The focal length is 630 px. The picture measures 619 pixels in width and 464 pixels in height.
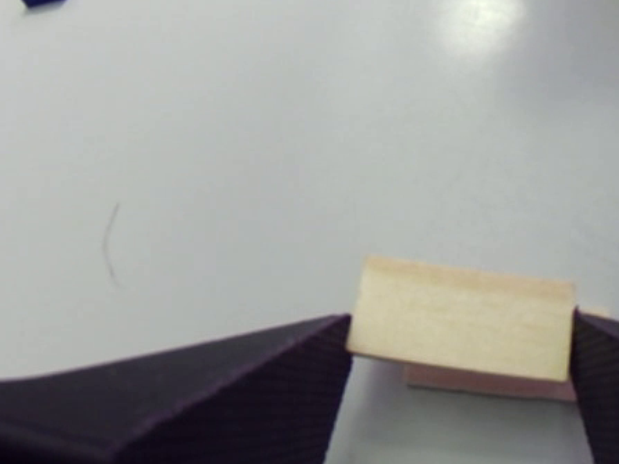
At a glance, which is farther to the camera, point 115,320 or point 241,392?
point 115,320

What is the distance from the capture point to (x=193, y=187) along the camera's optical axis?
0.157 m

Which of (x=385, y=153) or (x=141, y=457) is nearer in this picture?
(x=141, y=457)

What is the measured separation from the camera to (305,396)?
11.0 cm

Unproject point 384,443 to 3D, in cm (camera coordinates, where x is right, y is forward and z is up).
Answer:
(1.4, 12.3, -4.3)

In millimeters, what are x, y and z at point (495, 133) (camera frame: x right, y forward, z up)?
(42, 139, 23)

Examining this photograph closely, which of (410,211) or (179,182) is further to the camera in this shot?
(179,182)

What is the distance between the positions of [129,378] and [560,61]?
0.121 metres

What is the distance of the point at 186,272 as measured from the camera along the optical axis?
0.491 feet

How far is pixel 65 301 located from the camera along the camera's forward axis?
0.516 ft

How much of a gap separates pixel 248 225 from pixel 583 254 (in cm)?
7.6

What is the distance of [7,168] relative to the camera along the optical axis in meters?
0.182

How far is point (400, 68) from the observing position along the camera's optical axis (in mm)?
153

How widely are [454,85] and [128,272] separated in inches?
3.68

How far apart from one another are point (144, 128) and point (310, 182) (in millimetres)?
54

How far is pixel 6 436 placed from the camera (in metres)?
0.054

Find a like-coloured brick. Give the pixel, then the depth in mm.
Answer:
(482, 385), 118 mm

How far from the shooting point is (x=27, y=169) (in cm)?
17.8
